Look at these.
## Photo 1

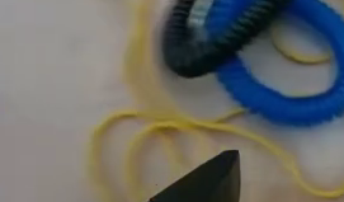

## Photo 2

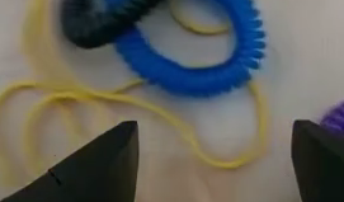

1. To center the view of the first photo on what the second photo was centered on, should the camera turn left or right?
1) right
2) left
1) right
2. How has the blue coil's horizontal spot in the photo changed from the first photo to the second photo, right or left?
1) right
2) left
2) left
